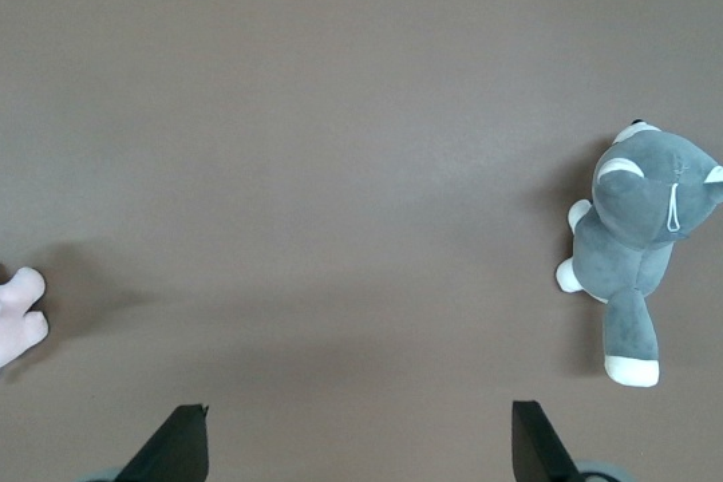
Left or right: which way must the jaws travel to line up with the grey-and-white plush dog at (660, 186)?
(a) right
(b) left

a

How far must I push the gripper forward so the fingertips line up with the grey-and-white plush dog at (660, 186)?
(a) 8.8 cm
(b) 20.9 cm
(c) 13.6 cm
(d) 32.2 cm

d

